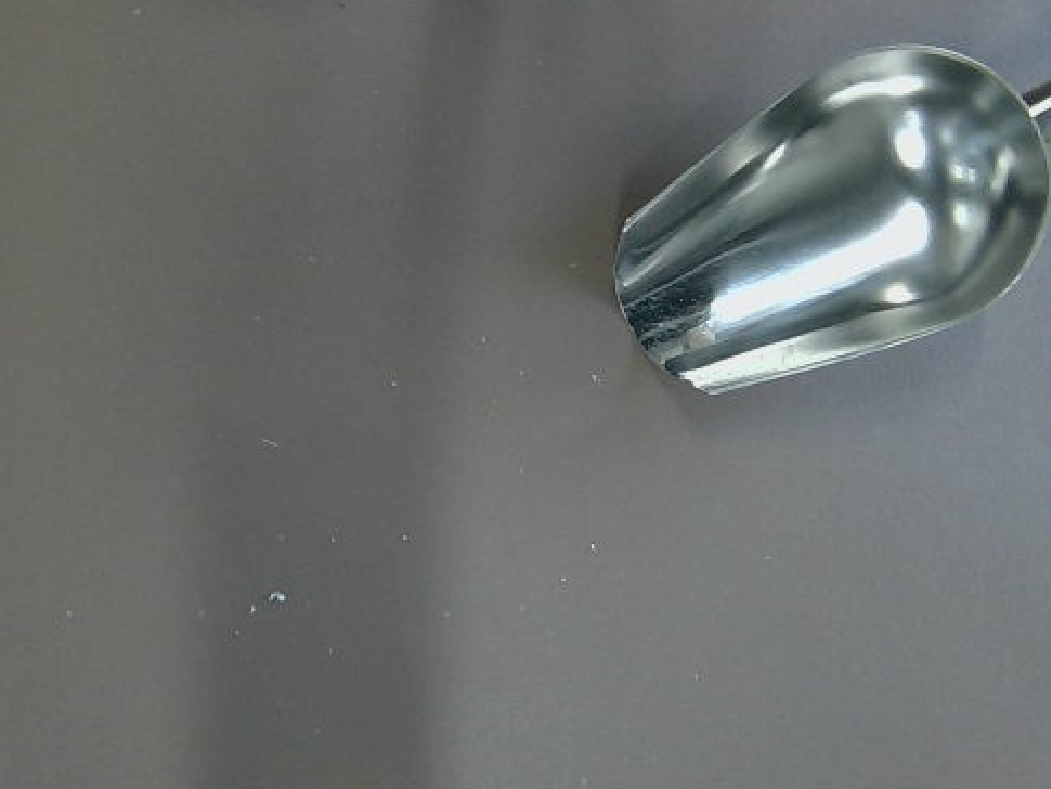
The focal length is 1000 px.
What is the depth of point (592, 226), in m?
0.377
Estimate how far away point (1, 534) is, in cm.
37.7
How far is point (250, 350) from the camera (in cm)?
37.8
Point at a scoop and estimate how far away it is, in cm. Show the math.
Position in the image: (833, 220)
Edge pixels: (865, 52), (990, 302)
Size in the image = sqrt((990 - 865)^2 + (302 - 52)^2) = 280 px
Real size ≈ 9.6 cm
Depth = focal length * real size / size in the image = 1000 * 9.6 / 280 = 34.3 cm
